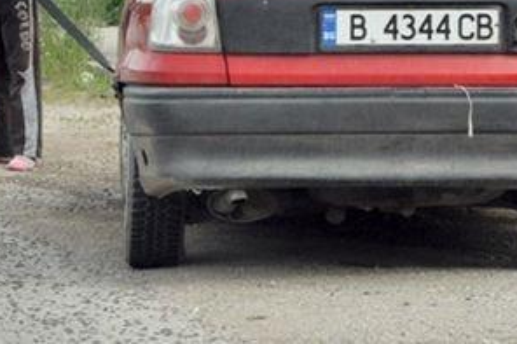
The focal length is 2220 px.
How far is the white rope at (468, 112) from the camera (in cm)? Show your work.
Endpoints: (459, 85), (472, 138)
Real span: about 16.2 cm
Span in the image = sqrt((472 - 459)^2 + (138 - 85)^2) = 55 px
Depth = focal length * real span / span in the image = 2220 * 16.2 / 55 = 653.9 cm
